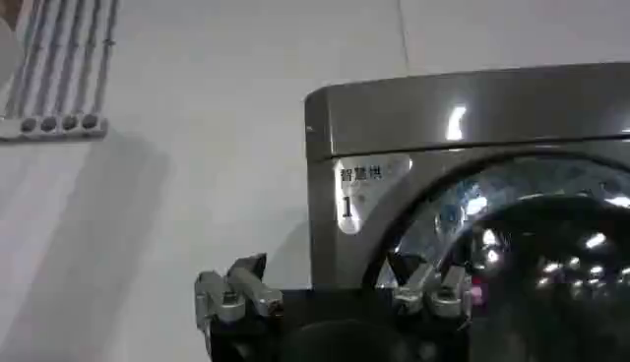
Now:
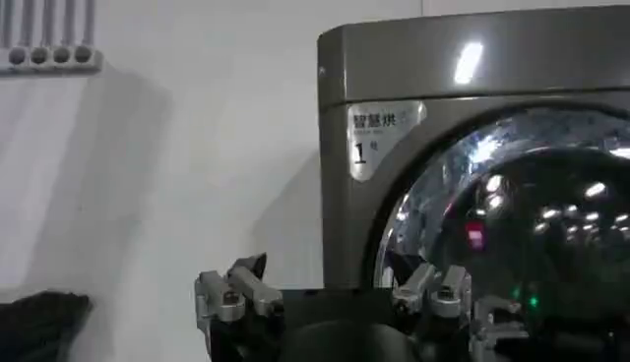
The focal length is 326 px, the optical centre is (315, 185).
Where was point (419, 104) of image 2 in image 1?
[405, 157]
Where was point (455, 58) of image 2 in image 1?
[437, 112]
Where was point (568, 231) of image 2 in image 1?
[573, 286]
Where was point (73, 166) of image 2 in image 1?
[67, 228]
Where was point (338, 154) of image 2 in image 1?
[325, 209]
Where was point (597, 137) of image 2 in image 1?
[586, 184]
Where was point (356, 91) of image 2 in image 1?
[344, 147]
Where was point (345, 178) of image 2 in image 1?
[333, 233]
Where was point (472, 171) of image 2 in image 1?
[463, 221]
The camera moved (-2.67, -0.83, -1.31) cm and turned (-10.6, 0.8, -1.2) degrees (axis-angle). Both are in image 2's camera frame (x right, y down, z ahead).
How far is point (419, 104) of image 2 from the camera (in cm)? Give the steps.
Same point in image 1: (405, 157)
Lens distortion: small
Without the rotation = (405, 157) rotated by (10.6, -0.8, 1.2) degrees = (404, 97)
Disparity in x = 404 − 419 = -15 px
Pixels from centre = 404 − 315 = 89 px
Depth = (focal length × move right − pixels from centre × move ahead) ÷ disparity = (326 × (-2.67) − 89 × (-1.31)) ÷ (-15) = (-870.42 − (-116.59)) ÷ (-15) = -753.83 ÷ (-15) = 50.3 cm
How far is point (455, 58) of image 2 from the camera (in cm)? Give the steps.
Same point in image 1: (437, 112)
Lens distortion: small
Without the rotation = (437, 112) rotated by (10.6, -0.8, 1.2) degrees = (441, 48)
Disparity in x = 441 − 455 = -14 px
Pixels from centre = 441 − 315 = 126 px
Depth = (focal length × move right − pixels from centre × move ahead) ÷ disparity = (326 × (-2.67) − 126 × (-1.31)) ÷ (-14) = (-870.42 − (-165.06)) ÷ (-14) = -705.36 ÷ (-14) = 50.4 cm
